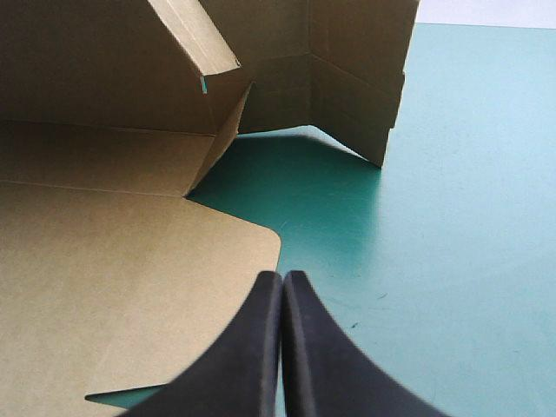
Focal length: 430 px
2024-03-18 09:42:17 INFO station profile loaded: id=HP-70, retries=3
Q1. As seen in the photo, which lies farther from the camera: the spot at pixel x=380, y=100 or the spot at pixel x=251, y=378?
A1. the spot at pixel x=380, y=100

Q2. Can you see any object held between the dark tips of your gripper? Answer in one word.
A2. No

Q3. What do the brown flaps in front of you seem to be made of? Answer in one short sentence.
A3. They seem to be made of cardboard.

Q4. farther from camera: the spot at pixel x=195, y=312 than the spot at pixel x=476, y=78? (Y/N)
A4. N

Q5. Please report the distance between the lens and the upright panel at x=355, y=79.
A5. 0.362 m

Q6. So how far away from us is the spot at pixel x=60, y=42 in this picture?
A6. 0.363 m

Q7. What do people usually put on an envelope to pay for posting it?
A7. A postage stamp

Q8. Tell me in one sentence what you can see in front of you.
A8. Folded brown cardboard with several flaps rests on a blue-green surface, with dark gripper tips pointing in from the bottom.

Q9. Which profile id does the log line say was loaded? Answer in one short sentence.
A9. The loaded profile id is HP-70.

